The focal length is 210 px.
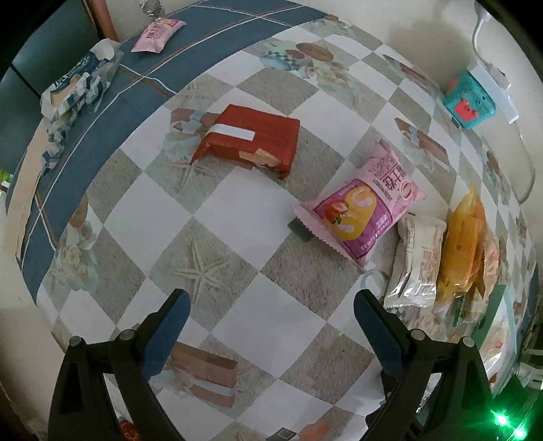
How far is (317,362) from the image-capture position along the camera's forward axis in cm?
14.4

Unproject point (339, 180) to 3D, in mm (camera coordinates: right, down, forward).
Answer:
(59, -45, 167)

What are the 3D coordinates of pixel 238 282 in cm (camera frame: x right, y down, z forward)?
(-2.4, 3.6, 14.9)

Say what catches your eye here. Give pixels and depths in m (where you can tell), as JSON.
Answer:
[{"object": "teal toy", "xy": [469, 100]}, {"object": "pink strawberry-cake packet", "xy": [363, 207], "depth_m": 0.128}, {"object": "red packet", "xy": [249, 140], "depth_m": 0.139}, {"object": "crumpled blue-and-white wrapper", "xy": [71, 91]}]

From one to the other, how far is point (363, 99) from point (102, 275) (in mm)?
323

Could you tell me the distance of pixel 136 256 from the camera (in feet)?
0.470

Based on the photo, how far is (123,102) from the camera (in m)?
0.162

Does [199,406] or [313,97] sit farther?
[313,97]

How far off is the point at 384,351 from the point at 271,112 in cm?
19.9

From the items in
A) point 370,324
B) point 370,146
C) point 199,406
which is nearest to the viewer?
point 370,324

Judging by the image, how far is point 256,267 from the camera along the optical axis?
5.95 inches

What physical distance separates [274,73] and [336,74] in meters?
0.077

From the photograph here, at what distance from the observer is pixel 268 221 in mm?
157

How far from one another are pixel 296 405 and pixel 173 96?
321 millimetres

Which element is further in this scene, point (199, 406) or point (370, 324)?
point (199, 406)

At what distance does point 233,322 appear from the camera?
144 mm

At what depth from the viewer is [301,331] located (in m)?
0.147

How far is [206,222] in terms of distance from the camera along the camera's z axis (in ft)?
0.501
